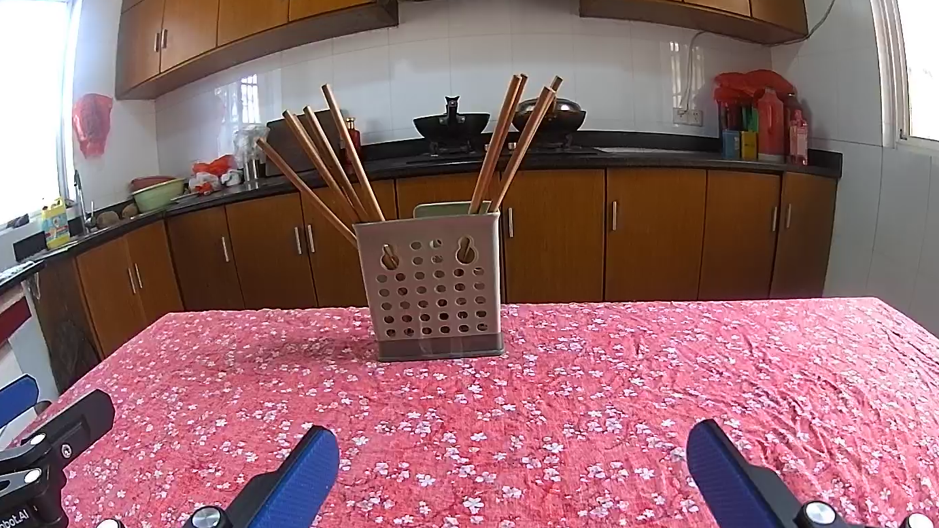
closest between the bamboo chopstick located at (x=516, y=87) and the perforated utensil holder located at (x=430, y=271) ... the bamboo chopstick
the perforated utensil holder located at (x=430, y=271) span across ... 5.0 in
